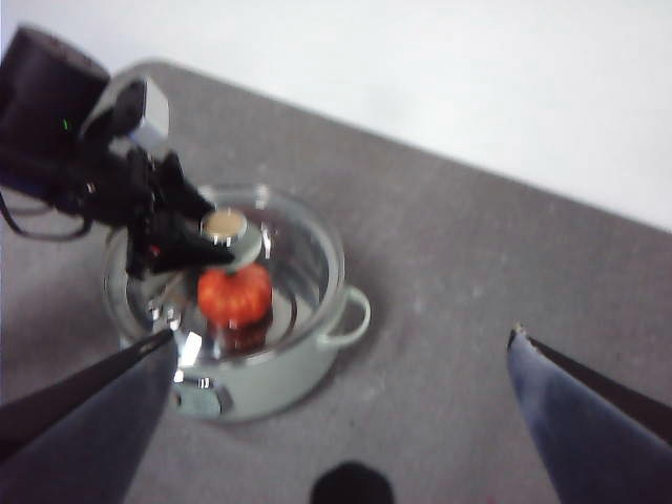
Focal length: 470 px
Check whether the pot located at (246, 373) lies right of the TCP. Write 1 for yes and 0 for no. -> 0
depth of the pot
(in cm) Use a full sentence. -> The z-distance from the camera to the pot is 42.7 centimeters.
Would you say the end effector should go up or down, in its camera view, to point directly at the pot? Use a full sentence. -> The gripper, to aim squarely at the pot, must move in the image down.
